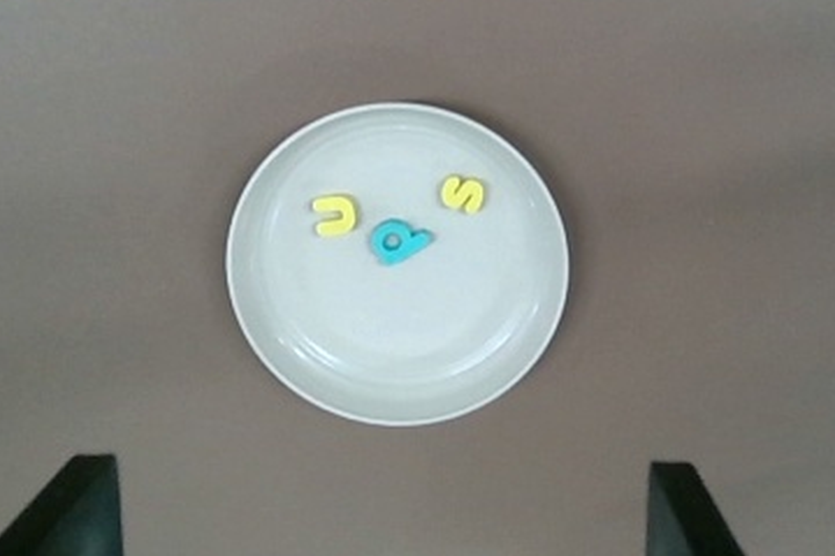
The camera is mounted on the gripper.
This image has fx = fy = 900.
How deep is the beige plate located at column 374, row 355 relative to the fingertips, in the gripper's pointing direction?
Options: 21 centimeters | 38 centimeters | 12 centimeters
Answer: 38 centimeters
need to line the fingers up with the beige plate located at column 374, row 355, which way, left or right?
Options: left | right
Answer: left
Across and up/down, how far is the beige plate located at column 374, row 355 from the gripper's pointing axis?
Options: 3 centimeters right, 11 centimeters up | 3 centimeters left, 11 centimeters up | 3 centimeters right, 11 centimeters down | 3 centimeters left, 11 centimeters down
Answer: 3 centimeters left, 11 centimeters down
